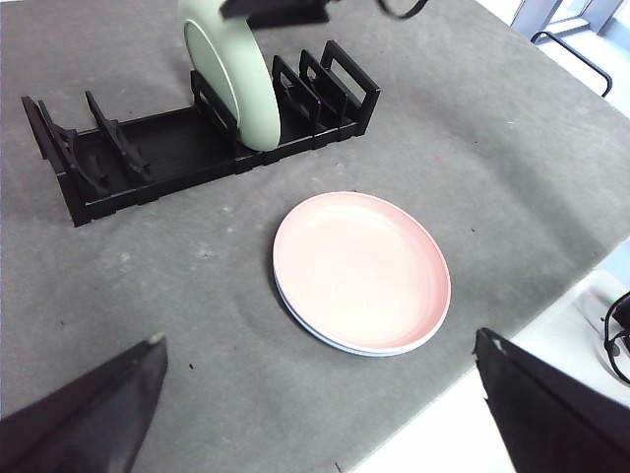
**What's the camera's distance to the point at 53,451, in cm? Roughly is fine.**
8

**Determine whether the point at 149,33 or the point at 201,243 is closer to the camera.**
point at 201,243

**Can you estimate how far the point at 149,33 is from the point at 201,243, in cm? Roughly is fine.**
40

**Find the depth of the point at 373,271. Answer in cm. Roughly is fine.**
51

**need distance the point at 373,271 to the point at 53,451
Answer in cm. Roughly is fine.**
45

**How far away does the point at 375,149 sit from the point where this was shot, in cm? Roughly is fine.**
65

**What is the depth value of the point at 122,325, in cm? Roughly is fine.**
42

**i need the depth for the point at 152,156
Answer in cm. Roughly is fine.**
54

